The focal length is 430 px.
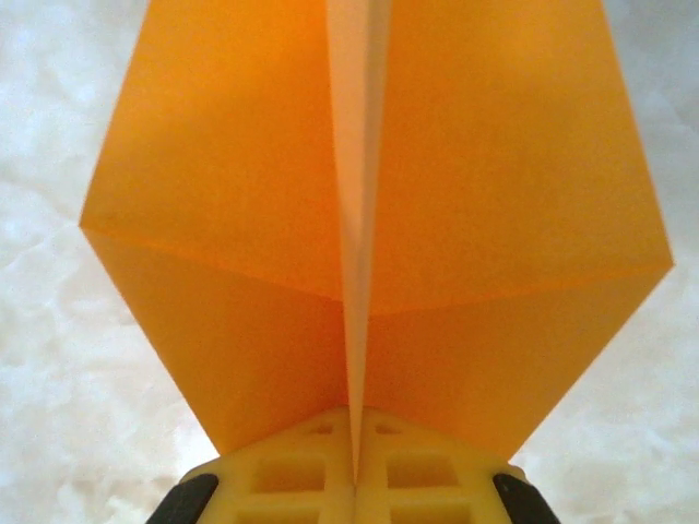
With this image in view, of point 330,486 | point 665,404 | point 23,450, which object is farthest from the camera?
point 23,450

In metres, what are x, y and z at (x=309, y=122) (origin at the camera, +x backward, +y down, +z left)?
(-0.068, -0.023, 0.006)

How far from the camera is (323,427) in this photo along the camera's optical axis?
8.0cm

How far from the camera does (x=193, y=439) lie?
6.77 inches

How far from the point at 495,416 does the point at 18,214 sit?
0.624 ft

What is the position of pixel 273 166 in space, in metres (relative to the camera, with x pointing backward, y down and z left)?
(-0.067, -0.016, 0.012)

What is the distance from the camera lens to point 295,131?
6.7 centimetres

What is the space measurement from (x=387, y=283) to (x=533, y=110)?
1.50 inches

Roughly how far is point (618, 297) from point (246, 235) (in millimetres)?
63

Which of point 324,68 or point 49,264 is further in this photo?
point 49,264

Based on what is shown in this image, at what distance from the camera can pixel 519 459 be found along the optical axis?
0.160 metres

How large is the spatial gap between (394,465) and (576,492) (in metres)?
0.130

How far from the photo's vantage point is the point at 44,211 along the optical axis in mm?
169

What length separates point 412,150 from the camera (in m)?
0.070

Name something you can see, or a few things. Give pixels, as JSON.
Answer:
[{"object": "paper plane", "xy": [371, 217]}]

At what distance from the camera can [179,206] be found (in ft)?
0.215

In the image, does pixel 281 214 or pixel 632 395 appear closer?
pixel 281 214

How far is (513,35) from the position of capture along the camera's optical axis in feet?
0.236
